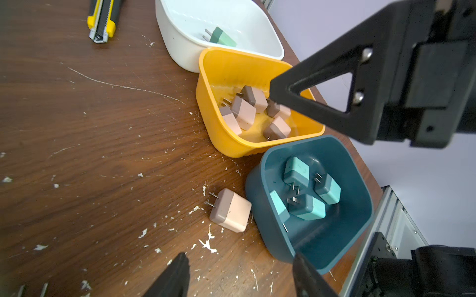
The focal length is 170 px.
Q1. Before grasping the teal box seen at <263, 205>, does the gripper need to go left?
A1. No

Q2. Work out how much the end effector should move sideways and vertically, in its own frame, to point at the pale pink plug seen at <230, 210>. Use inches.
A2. Shift 0.4 inches left and 2.4 inches down.

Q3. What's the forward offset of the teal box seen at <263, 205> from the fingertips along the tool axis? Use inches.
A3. 4.1 inches forward.

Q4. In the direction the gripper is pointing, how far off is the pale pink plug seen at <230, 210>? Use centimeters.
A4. About 10.3 centimeters, forward only.

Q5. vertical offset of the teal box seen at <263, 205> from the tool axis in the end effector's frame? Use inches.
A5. Move 2.2 inches down.

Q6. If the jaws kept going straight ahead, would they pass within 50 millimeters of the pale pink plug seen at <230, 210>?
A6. No

